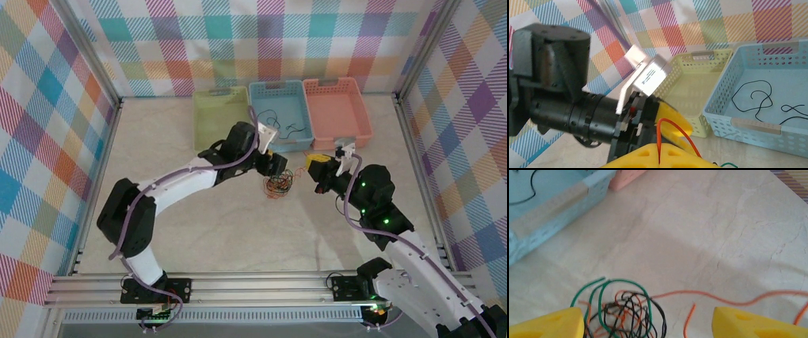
What translation, sideways and vertical only, points the jaws at the knot at 619,324?
0.030m to the left, 0.120m down
How far ahead of the fingertips is the knot at 619,324, measured along the gripper's pointing direction?
0.103m
